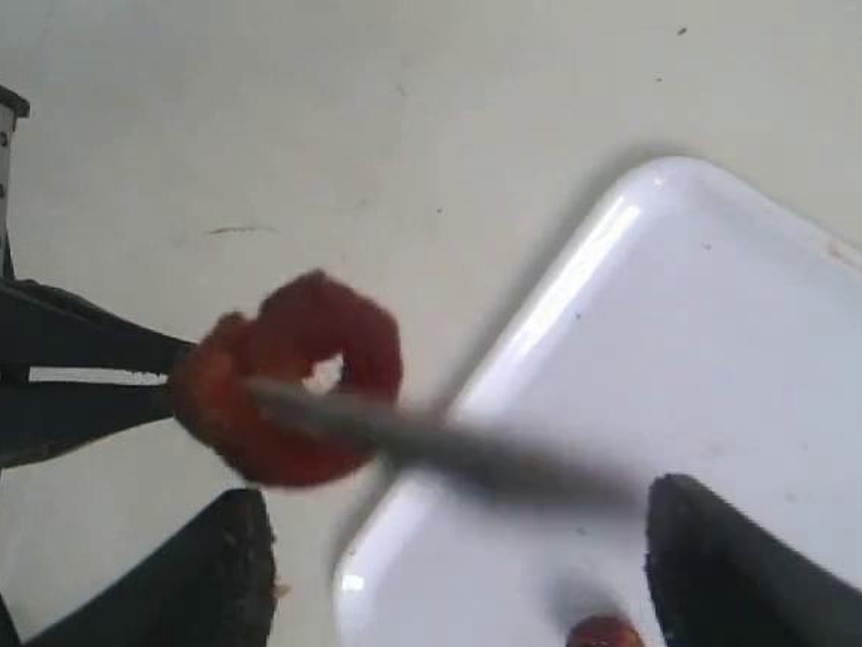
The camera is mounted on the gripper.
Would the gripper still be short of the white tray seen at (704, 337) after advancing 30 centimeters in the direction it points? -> No.
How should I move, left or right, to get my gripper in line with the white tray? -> Right.
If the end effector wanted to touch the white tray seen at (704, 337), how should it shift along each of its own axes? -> 9.4 centimeters to the right, then 2.3 centimeters down, then 15.2 centimeters forward.
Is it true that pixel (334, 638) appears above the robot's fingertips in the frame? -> No.
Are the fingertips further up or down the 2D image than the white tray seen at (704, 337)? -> Down.
